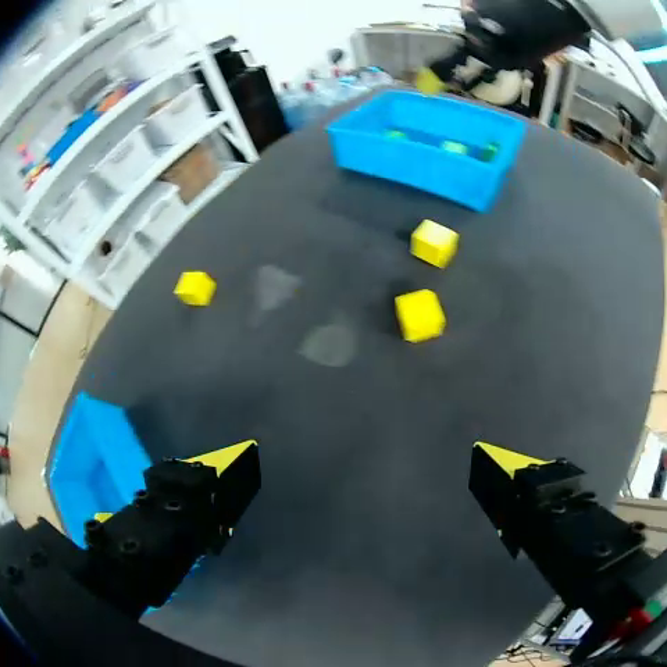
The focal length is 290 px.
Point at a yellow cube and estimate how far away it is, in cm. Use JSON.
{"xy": [420, 311], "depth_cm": 24.0}
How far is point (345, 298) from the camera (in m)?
0.291
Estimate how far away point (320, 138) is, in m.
0.429
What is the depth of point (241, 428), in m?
0.253
